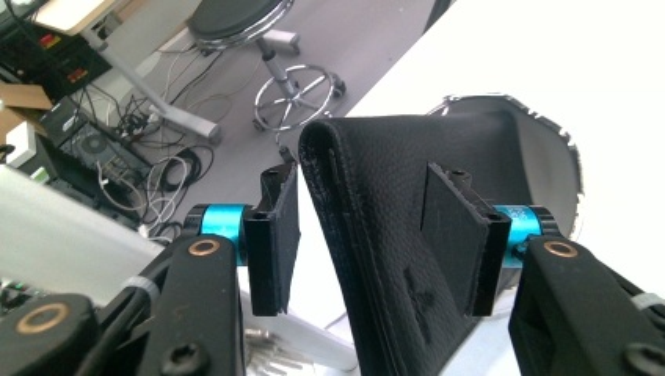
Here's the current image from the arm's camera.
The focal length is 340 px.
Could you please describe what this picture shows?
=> A two-jawed gripper with blue metallic fittings is positioned around a folded black leather-like item beside a white surface, with a wheeled stool and tangled cables on the floor in the background.
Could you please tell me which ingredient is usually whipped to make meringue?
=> Egg whites, usually with sugar.
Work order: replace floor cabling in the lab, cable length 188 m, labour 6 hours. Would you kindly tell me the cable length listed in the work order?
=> The listed cable length is 188 m.
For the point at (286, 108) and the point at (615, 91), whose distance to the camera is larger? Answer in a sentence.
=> The point at (286, 108) is farther.
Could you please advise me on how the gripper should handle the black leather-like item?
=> Close the jaws gently on either side of the folded part and lift slowly so that it doesn't slip or get scuffed.
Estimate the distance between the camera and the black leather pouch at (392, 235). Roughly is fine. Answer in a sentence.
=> It's about 11 cm away.
